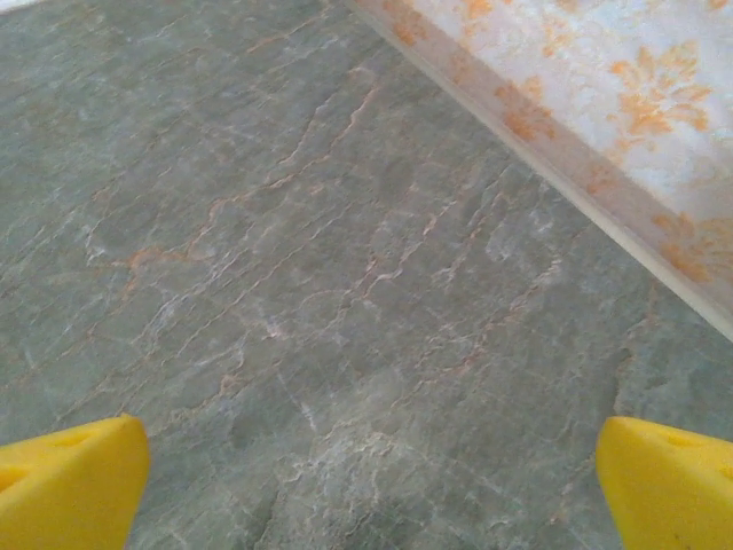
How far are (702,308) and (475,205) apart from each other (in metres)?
0.119

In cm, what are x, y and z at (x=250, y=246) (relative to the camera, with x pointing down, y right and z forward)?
(-1.2, -6.1, 22.5)

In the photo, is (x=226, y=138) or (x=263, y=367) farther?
(x=226, y=138)

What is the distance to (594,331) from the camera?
0.205 meters

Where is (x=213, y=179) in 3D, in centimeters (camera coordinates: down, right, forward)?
(-5.1, -8.7, 24.7)

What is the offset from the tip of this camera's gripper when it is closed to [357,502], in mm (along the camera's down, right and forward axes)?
(52, -5, 75)

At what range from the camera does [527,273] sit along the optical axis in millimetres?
220

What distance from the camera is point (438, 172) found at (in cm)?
25.1

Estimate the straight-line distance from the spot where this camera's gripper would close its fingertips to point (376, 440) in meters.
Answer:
0.093

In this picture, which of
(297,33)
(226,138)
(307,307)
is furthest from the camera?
(297,33)

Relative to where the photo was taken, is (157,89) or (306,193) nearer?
(306,193)

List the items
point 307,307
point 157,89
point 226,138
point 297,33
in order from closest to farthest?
point 307,307
point 226,138
point 157,89
point 297,33

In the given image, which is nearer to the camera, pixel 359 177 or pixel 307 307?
pixel 307 307

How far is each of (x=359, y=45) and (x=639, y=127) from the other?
18.6 centimetres

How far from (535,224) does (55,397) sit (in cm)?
23.8

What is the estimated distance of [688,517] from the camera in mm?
69

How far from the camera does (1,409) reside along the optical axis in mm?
184

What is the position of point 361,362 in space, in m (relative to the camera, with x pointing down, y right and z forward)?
(0.040, -0.004, 0.195)

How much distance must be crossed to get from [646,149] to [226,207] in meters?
0.235

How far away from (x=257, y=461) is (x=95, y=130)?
220mm

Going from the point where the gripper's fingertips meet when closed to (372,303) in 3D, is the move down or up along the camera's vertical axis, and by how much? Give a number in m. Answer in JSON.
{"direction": "up", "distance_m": 0.020}

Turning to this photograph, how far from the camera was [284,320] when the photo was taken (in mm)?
205

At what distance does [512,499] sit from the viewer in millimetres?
169

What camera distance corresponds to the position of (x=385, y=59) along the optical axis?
0.991 ft

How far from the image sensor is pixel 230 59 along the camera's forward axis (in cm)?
30.1

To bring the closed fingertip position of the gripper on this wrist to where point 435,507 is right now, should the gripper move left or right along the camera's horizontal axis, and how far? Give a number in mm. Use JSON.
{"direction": "right", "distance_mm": 24}

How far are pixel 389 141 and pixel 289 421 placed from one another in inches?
6.50
